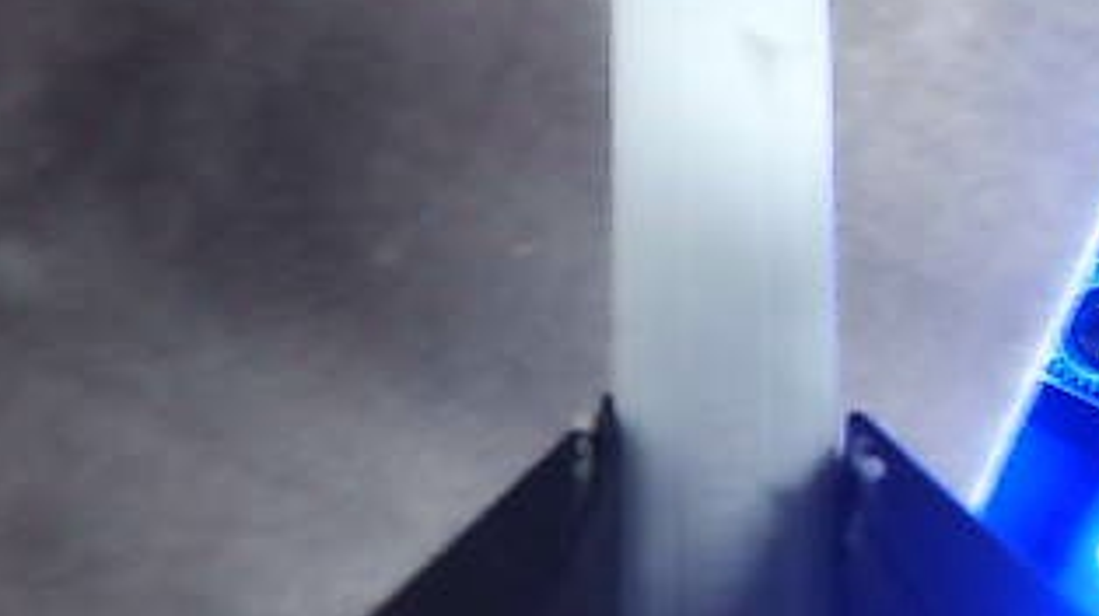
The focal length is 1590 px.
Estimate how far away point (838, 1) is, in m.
0.226
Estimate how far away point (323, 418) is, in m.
0.220
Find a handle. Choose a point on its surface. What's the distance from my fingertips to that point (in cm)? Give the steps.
Where the fingertips would meet: pixel (726, 470), depth ≈ 13.3 cm
Handle: pixel (719, 187), depth ≈ 11.7 cm
Ahead = object depth − fingertip depth = 11.7 − 13.3 = -1.6 cm
Right of the fingertips ≈ -0.1 cm
Down from the fingertips ≈ -2.4 cm
Total distance = √(ahead² + right² + down²) = √((-1.6)² + (-0.1)² + (-2.4)²) = 2.9 cm
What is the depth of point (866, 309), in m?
0.223
